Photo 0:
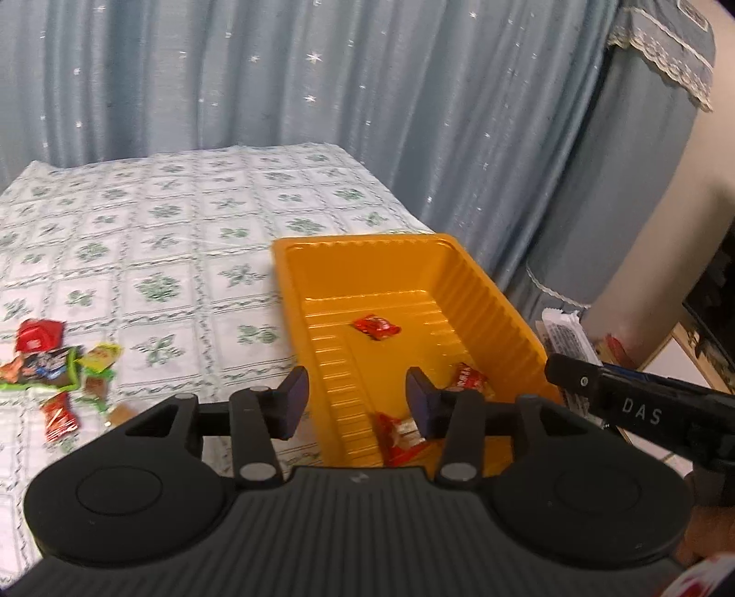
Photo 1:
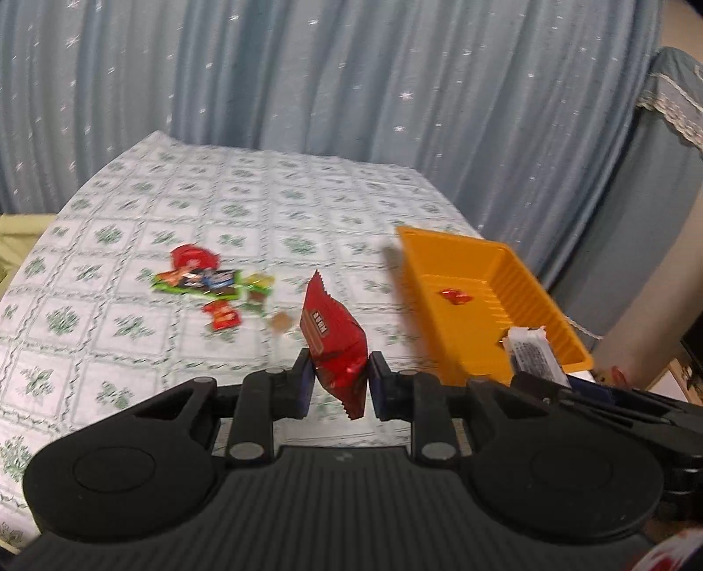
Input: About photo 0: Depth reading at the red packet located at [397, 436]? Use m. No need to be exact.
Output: Around 0.25 meters
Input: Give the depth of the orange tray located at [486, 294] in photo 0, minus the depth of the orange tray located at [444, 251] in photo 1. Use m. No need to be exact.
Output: -0.15 meters
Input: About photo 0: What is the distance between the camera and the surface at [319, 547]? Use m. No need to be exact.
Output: Around 0.04 meters
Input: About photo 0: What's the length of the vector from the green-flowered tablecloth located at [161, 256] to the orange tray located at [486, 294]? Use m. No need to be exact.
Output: Around 0.38 meters
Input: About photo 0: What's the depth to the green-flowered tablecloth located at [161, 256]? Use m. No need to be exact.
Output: Around 0.37 meters
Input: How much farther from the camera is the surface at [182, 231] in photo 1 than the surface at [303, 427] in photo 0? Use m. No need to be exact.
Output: 0.19 meters
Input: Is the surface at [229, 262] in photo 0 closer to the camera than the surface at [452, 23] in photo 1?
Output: Yes
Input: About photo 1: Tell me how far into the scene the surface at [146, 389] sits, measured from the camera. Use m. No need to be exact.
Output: Around 0.25 meters
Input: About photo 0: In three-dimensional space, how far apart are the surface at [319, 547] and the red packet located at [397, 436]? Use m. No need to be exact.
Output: Around 0.23 meters
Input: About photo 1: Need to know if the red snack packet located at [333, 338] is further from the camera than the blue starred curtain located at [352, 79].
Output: No
